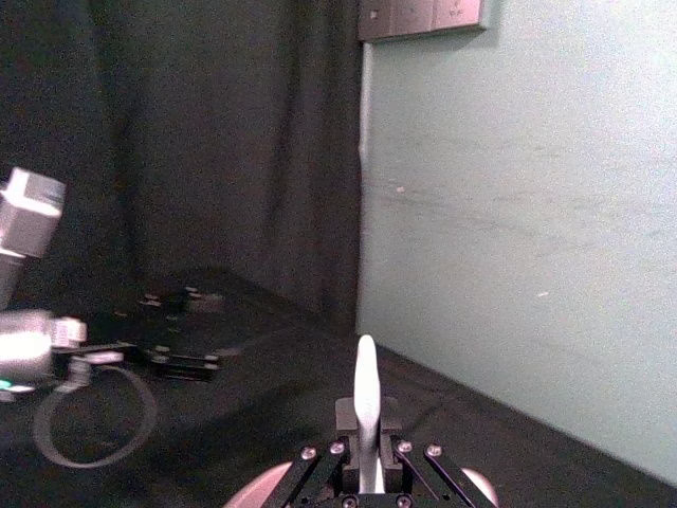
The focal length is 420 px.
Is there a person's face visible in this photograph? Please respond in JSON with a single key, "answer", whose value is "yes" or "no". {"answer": "no"}
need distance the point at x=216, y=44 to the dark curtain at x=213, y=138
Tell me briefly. Approximately 6.7 inches.
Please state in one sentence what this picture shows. The picture shows a robot gripper with a slender white object at its centre, facing a dark surface bordered by a dark curtain and a pale wall, with a blurred white robotic device at the left.
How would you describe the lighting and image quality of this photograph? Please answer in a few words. Dim and grainy, with some blur
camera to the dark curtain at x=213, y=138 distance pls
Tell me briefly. Maybe 32.6 inches.
